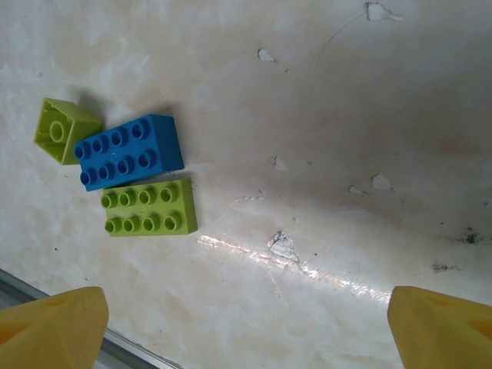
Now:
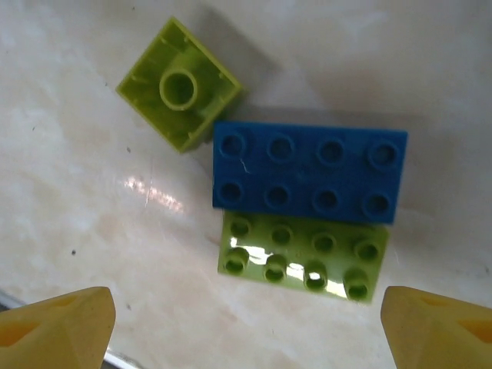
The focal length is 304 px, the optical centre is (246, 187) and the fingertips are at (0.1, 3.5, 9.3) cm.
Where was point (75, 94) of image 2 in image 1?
[40, 154]
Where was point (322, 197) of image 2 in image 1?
[122, 166]
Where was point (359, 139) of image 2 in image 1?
[127, 127]
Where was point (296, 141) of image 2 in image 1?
[103, 139]
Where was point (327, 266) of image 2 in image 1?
[155, 213]
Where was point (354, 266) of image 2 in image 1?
[168, 208]
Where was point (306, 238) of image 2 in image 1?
[137, 198]
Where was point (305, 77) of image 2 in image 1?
[126, 103]
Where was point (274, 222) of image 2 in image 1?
[119, 193]
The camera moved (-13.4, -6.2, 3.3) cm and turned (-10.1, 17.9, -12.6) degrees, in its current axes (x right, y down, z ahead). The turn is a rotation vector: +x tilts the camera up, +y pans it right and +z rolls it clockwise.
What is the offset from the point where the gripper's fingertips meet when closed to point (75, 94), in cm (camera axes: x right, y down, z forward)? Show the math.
Match in image 1: (40, 154)
Lens distortion: small
Corrected for the turn = (40, 154) rotated by (10.1, -17.9, 12.6) degrees = (-137, -1)
Shift in x = -137 - 75 = -212 px
Pixels from centre = -137 - 246 = -383 px
Depth = (focal length * move right - pixels from centre * move ahead) / shift = (304 * (-13.4) - (-383) * 3.3) / (-212) = (-4073.6 - (-1263.9)) / (-212) = -2809.7 / (-212) = 13.3 cm
Right of the camera = (x - centre x) * depth / focal length = (75 - 246) * 13.3 / 304 = -7.5 cm
Down from the camera = (y - centre y) * depth / focal length = (94 - 187) * 13.3 / 304 = -4.1 cm
Offset = (right, down, depth) - fingertips = (-7.5, -4.1, 13.3) - (0.1, 3.5, 9.3) = (-7.6, -7.6, 4.0) cm
Would closing now pinch that exact spot? no
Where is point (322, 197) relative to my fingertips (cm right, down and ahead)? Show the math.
Match in image 1: (122, 166)
Lens distortion: small
Corrected for the turn = (122, 166) rotated by (10.1, -17.9, 12.6) degrees = (-1, 54)
Shift in x = -1 - 322 = -323 px
Pixels from centre = -1 - 246 = -247 px
Depth = (focal length * move right - pixels from centre * move ahead) / shift = (304 * (-13.4) - (-247) * 3.3) / (-323) = (-4073.6 - (-815.1)) / (-323) = -3258.5 / (-323) = 10.1 cm
Right of the camera = (x - centre x) * depth / focal length = (322 - 246) * 10.1 / 304 = 2.5 cm
Down from the camera = (y - centre y) * depth / focal length = (197 - 187) * 10.1 / 304 = 0.3 cm
Offset = (right, down, depth) - fingertips = (2.5, 0.3, 10.1) - (0.1, 3.5, 9.3) = (2.4, -3.2, 0.8) cm
Would closing now pinch that exact spot? no
